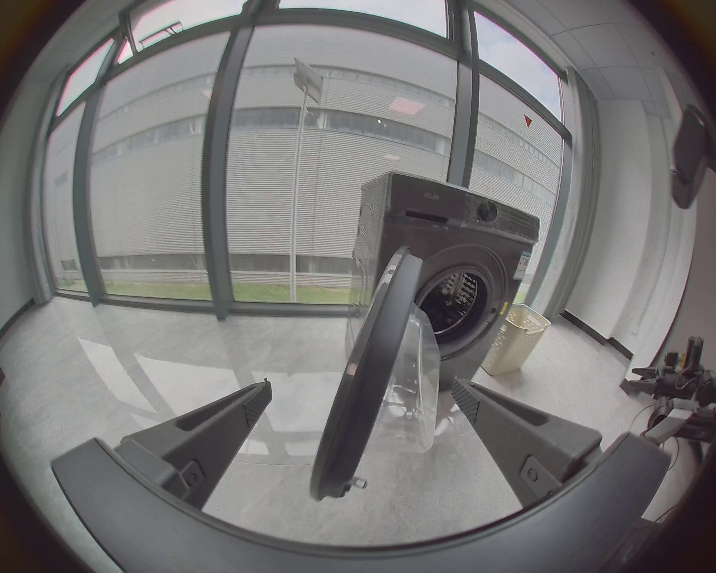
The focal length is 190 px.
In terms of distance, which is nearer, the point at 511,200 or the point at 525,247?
the point at 525,247

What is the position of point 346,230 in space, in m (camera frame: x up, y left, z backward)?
(0.345, 0.068, -1.178)

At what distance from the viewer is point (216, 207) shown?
88.8 cm

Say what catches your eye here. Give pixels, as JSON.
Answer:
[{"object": "open door", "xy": [364, 373]}]

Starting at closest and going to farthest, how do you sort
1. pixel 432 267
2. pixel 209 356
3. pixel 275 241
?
1. pixel 432 267
2. pixel 209 356
3. pixel 275 241

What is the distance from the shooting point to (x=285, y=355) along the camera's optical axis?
0.93 m

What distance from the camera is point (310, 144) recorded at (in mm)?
928

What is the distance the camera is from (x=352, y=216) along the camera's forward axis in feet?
3.76

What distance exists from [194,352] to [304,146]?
50.42 inches

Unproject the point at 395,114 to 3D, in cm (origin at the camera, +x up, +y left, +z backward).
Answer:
(103.3, -22.7, -91.7)

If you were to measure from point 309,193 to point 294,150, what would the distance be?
262mm

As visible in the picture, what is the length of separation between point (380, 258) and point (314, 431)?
25.56 inches

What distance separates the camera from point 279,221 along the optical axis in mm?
1085

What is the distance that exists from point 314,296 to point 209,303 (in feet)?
2.54

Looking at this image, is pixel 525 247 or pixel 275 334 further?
pixel 275 334

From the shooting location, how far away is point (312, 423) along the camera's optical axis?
24.51 inches

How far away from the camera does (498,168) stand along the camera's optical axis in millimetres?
1081

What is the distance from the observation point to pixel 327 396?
0.75 m
